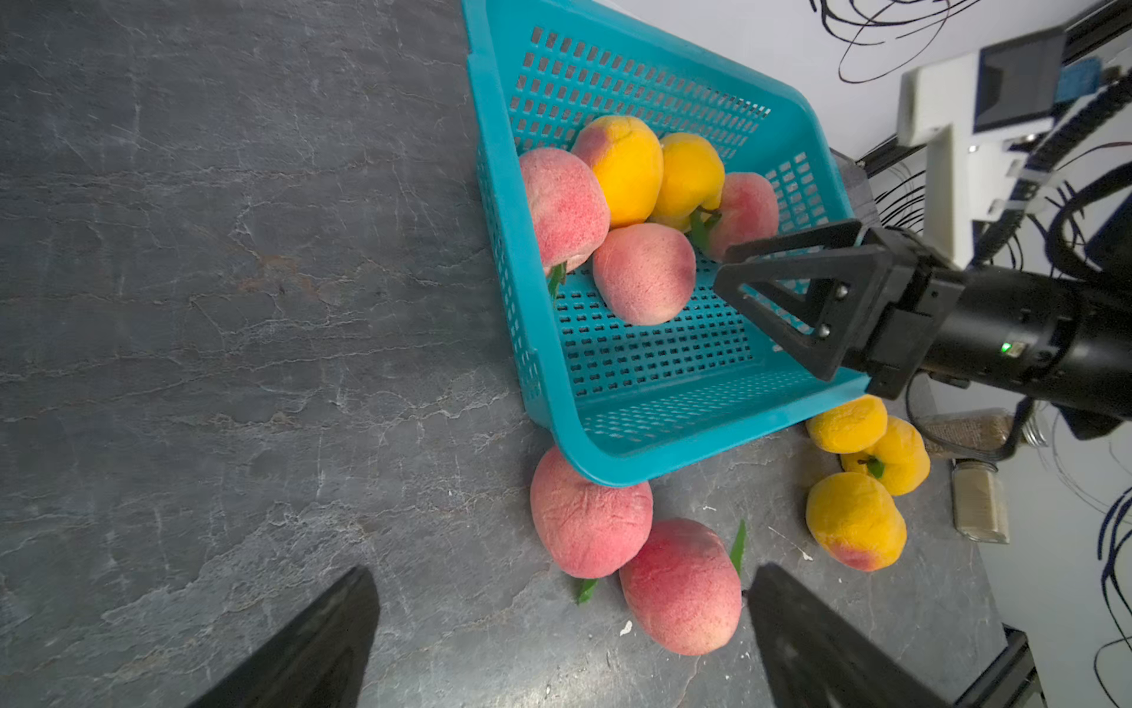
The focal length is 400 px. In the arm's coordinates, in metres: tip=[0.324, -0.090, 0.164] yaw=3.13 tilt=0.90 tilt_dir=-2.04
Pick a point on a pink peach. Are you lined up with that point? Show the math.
Pink peach: at (646, 256)
Going straight down, the gripper lands at: (425, 531)
Error right in the image ≈ 0.114 m
Error up in the image ≈ 0.162 m
Image right, in the arm's axes = (cos(yaw), sin(yaw)) = (cos(3.13), sin(3.13)) = (-1.000, 0.012)
Image up, in the arm's axes = (-sin(yaw), cos(yaw)) = (-0.012, -1.000)
Move = error right × image right + error up × image up = 0.114 × (-1.000, 0.012) + 0.162 × (-0.012, -1.000) = (-0.116, -0.161) m
Target = tip + move = (0.324, -0.090) + (-0.116, -0.161) = (0.208, -0.251) m
Distance to move = √((-0.116)² + (-0.161)²) = 0.198 m
Lined up (within 0.02 m)? 0.198 ≥ 0.02, so no
